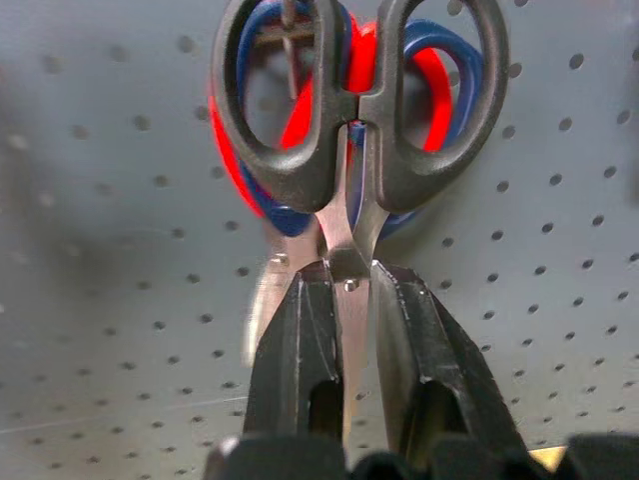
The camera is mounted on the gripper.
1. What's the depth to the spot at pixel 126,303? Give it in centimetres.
21
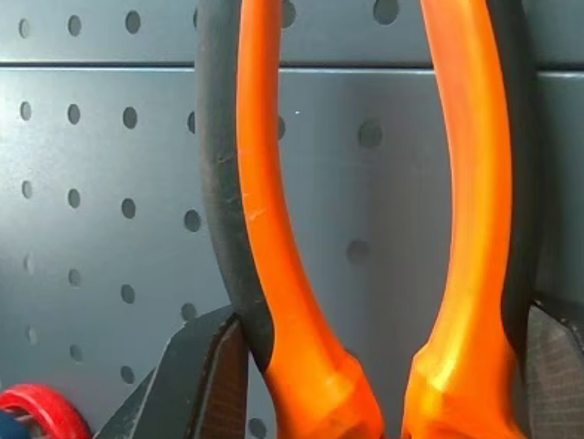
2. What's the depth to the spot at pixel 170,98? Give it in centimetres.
15
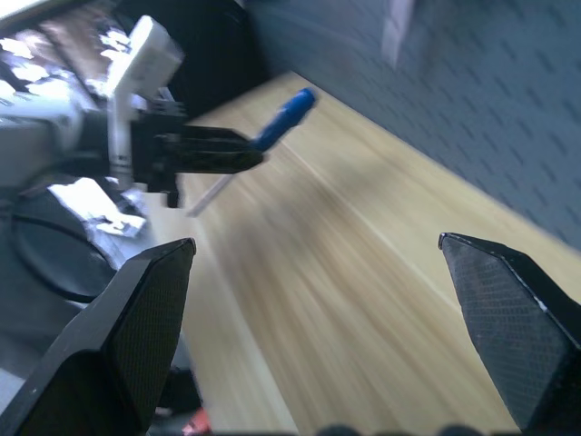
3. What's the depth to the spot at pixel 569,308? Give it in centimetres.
6
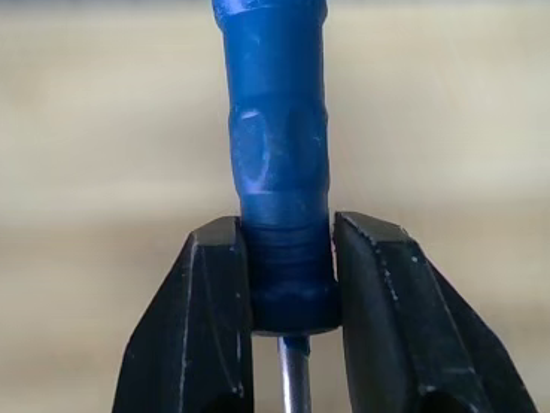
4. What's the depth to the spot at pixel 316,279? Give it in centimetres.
10
